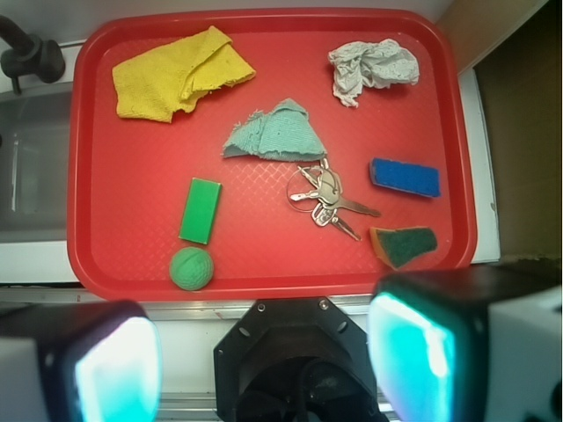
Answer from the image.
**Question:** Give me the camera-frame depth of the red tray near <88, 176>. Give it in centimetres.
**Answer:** Close to 29cm.

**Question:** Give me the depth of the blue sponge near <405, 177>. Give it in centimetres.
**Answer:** Close to 28cm.

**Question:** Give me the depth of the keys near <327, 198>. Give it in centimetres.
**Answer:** Close to 29cm.

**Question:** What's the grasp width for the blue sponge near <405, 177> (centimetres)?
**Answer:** Approximately 3cm.

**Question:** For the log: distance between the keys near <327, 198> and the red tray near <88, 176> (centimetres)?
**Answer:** Somewhere around 25cm.

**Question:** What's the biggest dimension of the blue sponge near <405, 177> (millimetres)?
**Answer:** around 71mm

